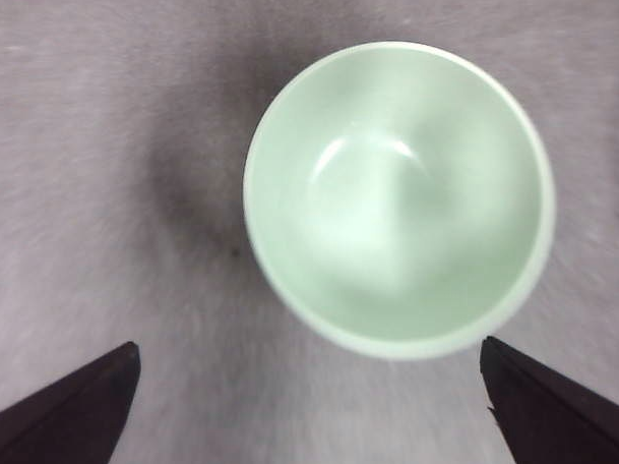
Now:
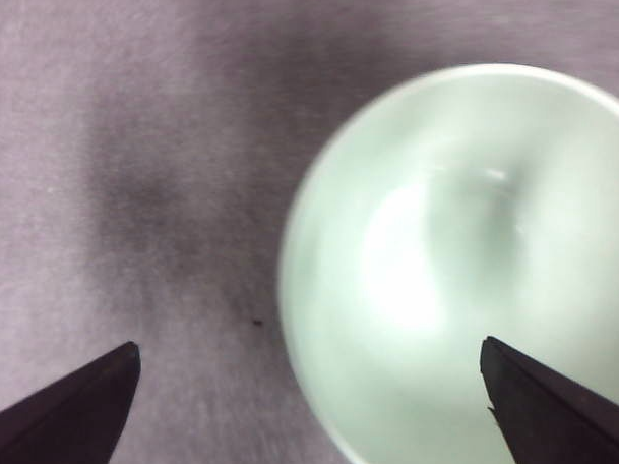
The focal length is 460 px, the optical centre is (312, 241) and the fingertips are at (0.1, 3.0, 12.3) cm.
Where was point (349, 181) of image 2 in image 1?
[294, 134]
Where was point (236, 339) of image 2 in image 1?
[219, 266]
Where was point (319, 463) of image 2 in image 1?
[287, 355]
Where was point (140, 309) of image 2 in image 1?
[146, 247]
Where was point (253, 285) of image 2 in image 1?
[230, 225]
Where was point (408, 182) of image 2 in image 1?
[342, 139]
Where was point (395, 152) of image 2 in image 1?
[331, 113]
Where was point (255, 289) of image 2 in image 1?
[232, 228]
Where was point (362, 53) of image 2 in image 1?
[305, 50]
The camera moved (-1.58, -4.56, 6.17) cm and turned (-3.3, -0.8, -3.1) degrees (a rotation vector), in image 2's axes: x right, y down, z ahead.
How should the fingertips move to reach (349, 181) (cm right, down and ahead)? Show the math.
In image 1: (294, 134)
Lens distortion: small
Corrected for the turn = (294, 134) rotated by (3.3, 0.8, 3.1) degrees = (307, 105)
Shift in y = 105 - 181 = -76 px
Pixels from centre = 105 - 241 = -136 px
Depth = (focal length * move down - pixels from centre * move ahead) / shift = (460 * (-4.56) - (-136) * 6.17) / (-76) = (-2097.6 - (-839.12)) / (-76) = -1258.48 / (-76) = 16.6 cm
Right of the camera = (x - centre x) * depth / focal length = (349 - 312) * 16.6 / 460 = 1.3 cm
Down from the camera = (y - centre y) * depth / focal length = (181 - 241) * 16.6 / 460 = -2.2 cm
Offset = (right, down, depth) - fingertips = (1.3, -2.2, 16.6) - (0.1, 3.0, 12.3) = (1.2, -5.2, 4.3) cm
Would closing now pinch that exact spot? no
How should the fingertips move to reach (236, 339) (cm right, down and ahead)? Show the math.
In image 1: (219, 266)
Lens distortion: small
Corrected for the turn = (219, 266) rotated by (3.3, 0.8, 3.1) degrees = (225, 235)
Shift in y = 235 - 339 = -104 px
Pixels from centre = 235 - 241 = -6 px
Depth = (focal length * move down - pixels from centre * move ahead) / shift = (460 * (-4.56) - (-6) * 6.17) / (-104) = (-2097.6 - (-37.02)) / (-104) = -2060.58 / (-104) = 19.8 cm
Right of the camera = (x - centre x) * depth / focal length = (236 - 312) * 19.8 / 460 = -3.3 cm
Down from the camera = (y - centre y) * depth / focal length = (339 - 241) * 19.8 / 460 = 4.2 cm
Offset = (right, down, depth) - fingertips = (-3.3, 4.2, 19.8) - (0.1, 3.0, 12.3) = (-3.4, 1.2, 7.5) cm
Would closing now pinch that exact spot? no
